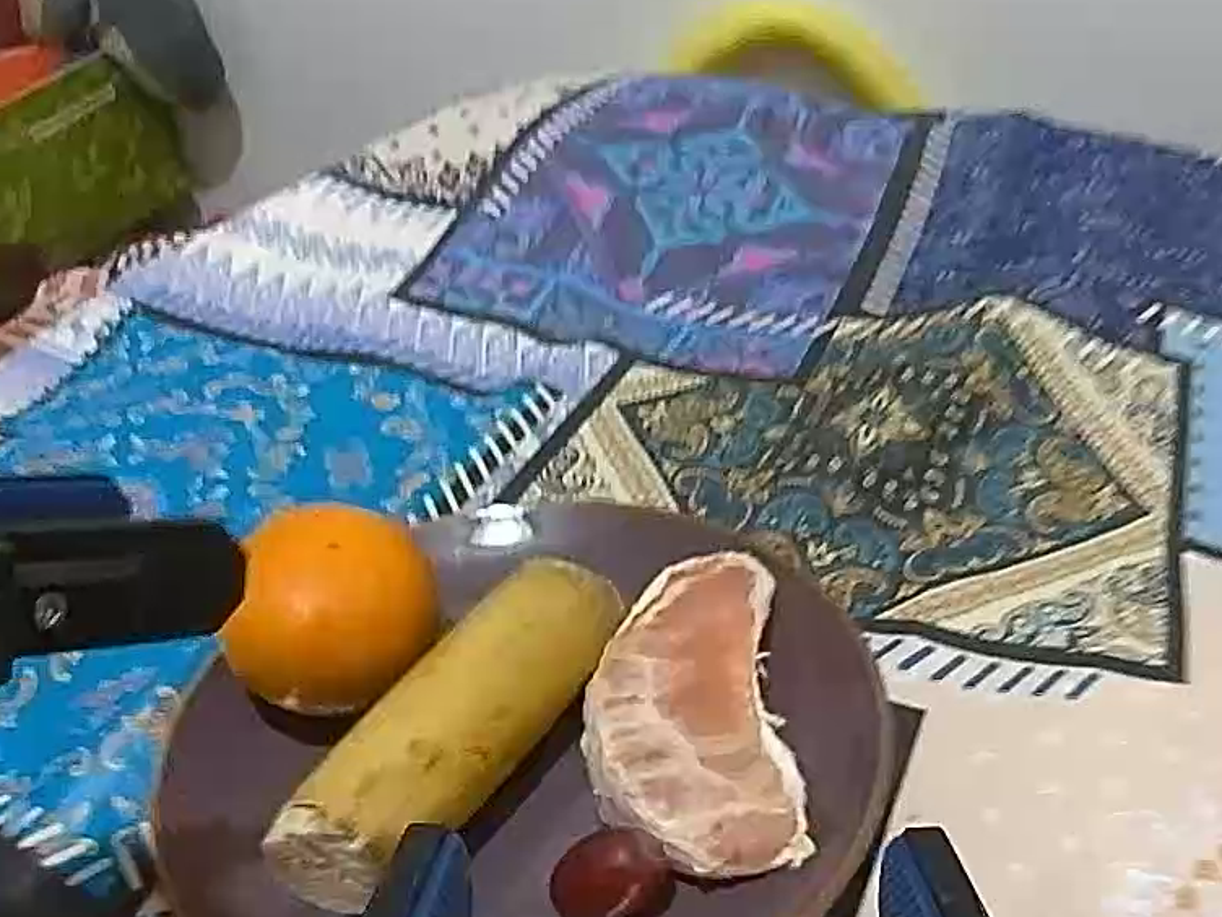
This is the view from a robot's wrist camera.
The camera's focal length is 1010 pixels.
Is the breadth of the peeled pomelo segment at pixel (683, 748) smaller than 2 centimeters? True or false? false
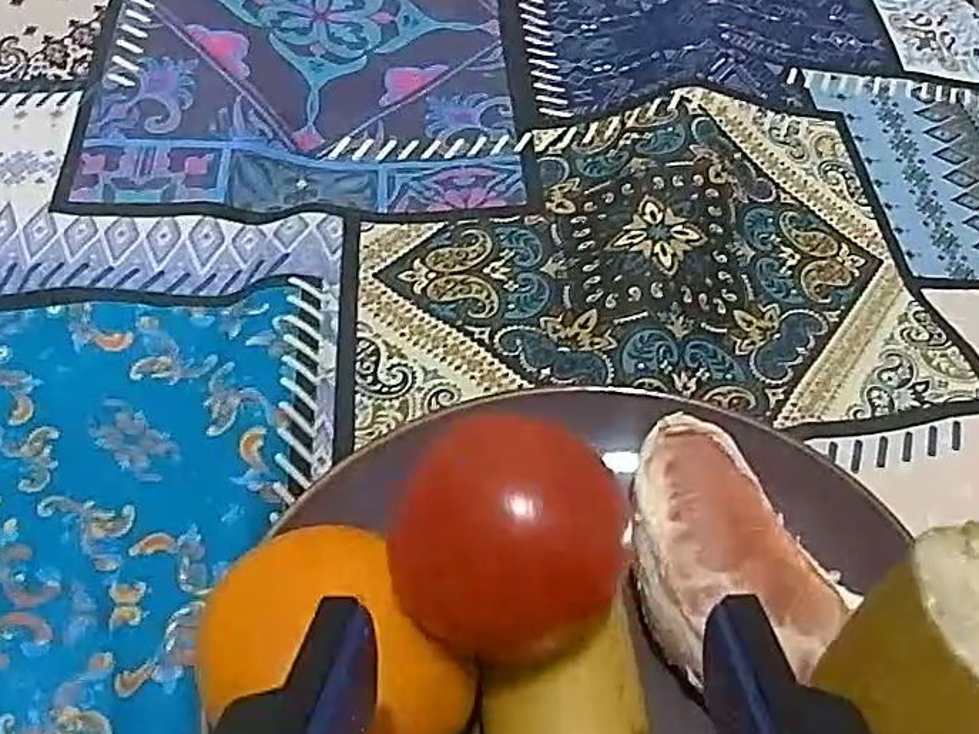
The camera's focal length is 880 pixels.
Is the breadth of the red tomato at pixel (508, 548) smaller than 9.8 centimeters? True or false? true
